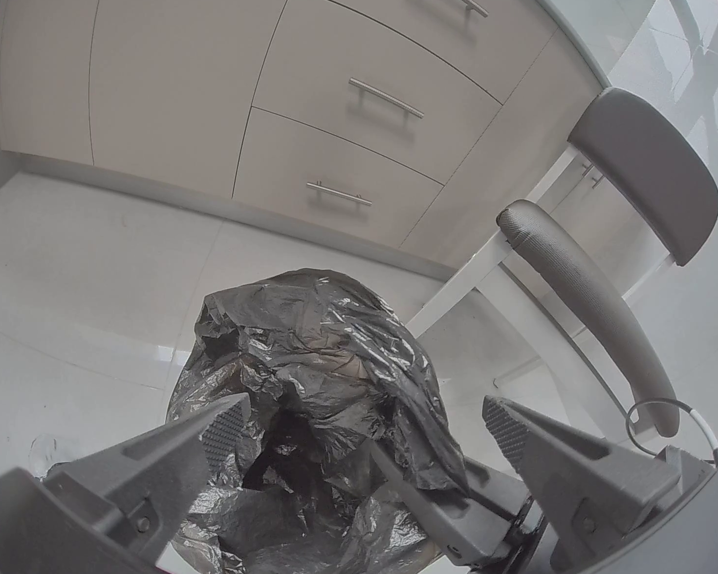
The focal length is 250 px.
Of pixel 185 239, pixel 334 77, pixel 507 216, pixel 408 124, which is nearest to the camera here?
pixel 507 216

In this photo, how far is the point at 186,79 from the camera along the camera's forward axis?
0.31 meters

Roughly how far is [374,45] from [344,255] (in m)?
0.56

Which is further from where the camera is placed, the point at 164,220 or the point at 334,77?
the point at 164,220

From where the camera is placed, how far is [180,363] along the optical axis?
15.21 inches

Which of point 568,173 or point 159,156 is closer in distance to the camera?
point 159,156

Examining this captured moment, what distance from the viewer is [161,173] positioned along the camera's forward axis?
0.45m

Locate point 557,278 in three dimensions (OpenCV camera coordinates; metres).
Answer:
(0.190, -0.007, 0.202)

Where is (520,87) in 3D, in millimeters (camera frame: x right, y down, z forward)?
(332, -404, 368)

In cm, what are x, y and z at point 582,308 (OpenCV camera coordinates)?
(21.5, 2.3, 19.3)

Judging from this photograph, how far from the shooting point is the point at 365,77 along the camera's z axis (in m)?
0.36

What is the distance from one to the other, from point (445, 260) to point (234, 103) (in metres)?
0.70

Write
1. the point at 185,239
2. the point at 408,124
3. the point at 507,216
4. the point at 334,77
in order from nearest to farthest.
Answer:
the point at 507,216 → the point at 334,77 → the point at 408,124 → the point at 185,239

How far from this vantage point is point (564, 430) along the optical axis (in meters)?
0.05

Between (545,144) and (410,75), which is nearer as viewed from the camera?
(410,75)

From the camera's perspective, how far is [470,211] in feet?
2.06

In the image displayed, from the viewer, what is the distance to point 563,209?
61.7 centimetres

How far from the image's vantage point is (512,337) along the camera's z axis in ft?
3.04

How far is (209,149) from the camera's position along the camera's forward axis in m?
0.43

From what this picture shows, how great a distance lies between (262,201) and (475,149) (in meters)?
0.50

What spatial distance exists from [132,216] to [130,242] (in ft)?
0.31

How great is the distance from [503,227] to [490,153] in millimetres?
389

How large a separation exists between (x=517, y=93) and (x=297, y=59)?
0.44 metres
